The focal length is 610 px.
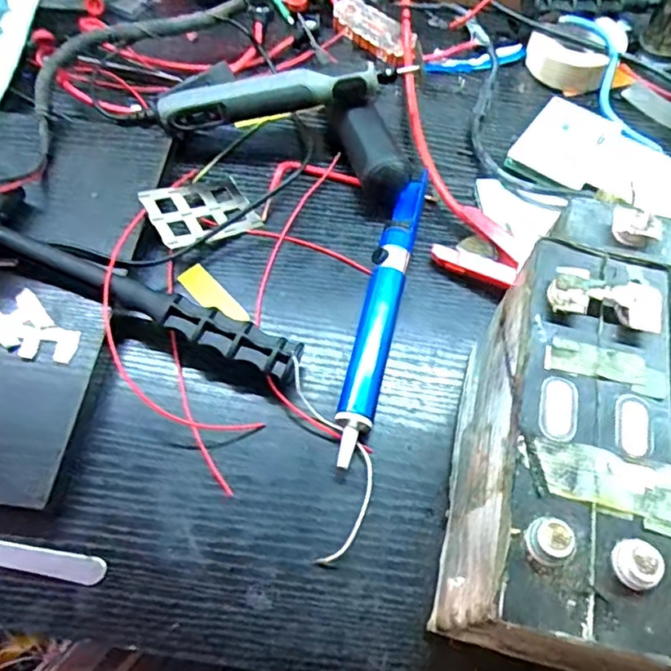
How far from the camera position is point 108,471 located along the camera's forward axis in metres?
0.303

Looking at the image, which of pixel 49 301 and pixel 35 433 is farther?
pixel 49 301

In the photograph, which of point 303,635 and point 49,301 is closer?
point 303,635

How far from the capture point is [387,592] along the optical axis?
27.9 centimetres

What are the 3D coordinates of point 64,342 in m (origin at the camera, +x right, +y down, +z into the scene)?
(-0.140, 0.004, 0.312)

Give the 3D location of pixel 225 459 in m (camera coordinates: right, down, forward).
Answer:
(-0.055, 0.063, 0.305)

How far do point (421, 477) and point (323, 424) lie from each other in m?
0.058

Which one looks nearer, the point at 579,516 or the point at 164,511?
the point at 579,516

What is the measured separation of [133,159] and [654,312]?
0.294 metres

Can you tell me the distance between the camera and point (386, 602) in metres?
0.276

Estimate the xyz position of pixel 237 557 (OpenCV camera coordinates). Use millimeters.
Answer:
(-45, 103, 282)

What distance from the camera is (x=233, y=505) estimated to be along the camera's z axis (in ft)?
0.964

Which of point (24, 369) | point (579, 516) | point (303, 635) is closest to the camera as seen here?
point (579, 516)

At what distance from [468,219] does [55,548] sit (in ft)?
0.931

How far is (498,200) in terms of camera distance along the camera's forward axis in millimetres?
379

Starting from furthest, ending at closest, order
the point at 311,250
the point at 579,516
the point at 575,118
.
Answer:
the point at 575,118 > the point at 311,250 > the point at 579,516

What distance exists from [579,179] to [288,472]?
0.253 meters

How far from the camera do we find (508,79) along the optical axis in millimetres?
449

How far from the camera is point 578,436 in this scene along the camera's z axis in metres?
0.213

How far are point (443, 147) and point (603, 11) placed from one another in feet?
0.567

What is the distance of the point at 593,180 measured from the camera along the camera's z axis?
0.377 metres

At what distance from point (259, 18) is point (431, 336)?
0.291 meters

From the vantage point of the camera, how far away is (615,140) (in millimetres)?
395
